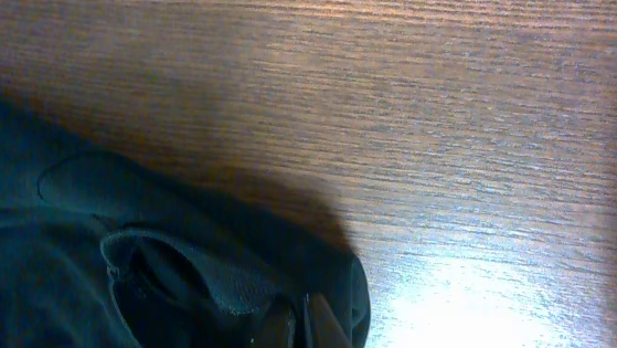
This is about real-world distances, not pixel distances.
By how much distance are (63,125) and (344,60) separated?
0.15m

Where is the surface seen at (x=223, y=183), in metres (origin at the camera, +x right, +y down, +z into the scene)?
(-0.043, 0.005, 0.179)

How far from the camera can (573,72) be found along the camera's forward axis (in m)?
0.15

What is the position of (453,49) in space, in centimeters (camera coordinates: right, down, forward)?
(6.3, -5.4, 15.8)

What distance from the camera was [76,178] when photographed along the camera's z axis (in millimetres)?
165

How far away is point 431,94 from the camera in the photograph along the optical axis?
162mm

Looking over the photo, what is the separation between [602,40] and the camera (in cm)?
15.2

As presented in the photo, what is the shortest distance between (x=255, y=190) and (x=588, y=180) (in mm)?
152

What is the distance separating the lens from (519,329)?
0.18 m

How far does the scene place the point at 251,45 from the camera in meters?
0.17

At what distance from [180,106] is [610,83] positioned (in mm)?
192

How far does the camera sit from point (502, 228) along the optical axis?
169mm

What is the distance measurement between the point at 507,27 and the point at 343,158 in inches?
3.51

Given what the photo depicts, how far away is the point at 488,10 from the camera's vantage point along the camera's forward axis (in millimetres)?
154

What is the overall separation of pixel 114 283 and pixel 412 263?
0.494ft

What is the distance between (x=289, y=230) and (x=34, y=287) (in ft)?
0.49

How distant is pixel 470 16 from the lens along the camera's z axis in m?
0.15

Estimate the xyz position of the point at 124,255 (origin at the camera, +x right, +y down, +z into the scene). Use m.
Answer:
(-0.091, 0.040, 0.173)
